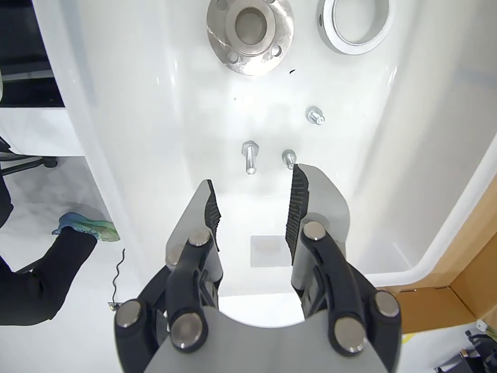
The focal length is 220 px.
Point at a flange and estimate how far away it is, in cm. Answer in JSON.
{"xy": [250, 24], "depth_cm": 12.5}
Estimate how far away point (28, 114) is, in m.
0.464
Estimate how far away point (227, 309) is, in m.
0.341
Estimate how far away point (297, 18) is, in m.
0.140
